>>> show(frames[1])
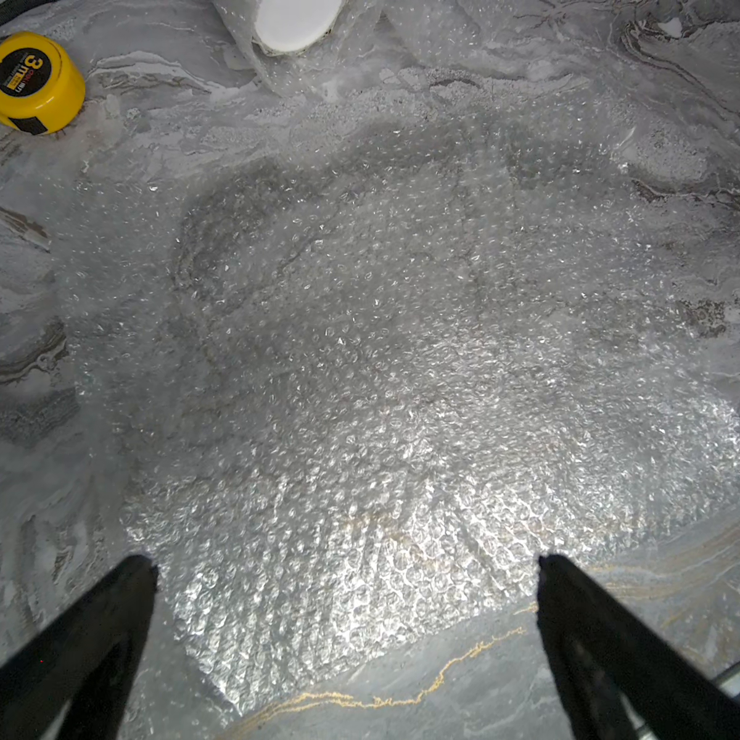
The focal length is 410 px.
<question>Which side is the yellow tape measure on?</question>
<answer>left</answer>
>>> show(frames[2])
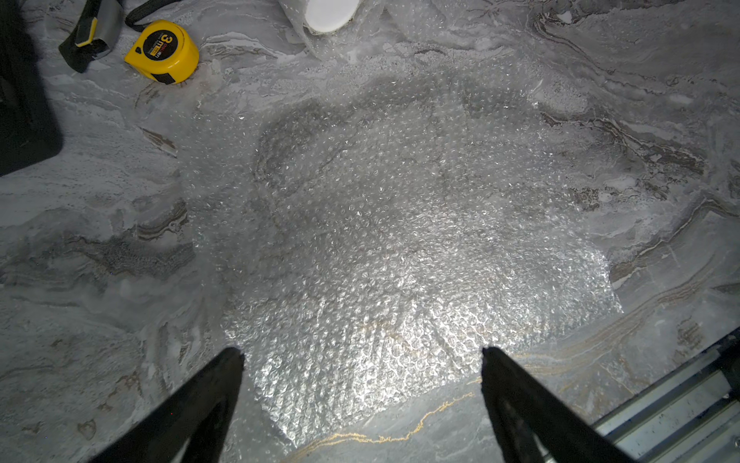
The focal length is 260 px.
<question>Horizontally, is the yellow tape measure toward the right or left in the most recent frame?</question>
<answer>left</answer>
